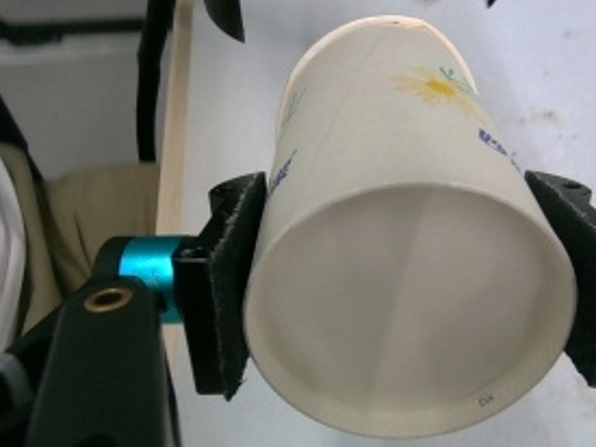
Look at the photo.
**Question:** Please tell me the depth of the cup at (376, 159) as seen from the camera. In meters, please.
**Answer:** 0.072 m

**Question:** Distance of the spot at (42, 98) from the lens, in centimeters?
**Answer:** 138.1 cm

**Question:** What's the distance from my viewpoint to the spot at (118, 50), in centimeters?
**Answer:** 148.3 cm

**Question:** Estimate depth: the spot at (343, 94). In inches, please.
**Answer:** 3.7 in

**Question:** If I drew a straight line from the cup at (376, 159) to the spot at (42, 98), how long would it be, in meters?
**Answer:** 1.521 m

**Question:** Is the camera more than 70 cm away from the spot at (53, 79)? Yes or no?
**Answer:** Yes

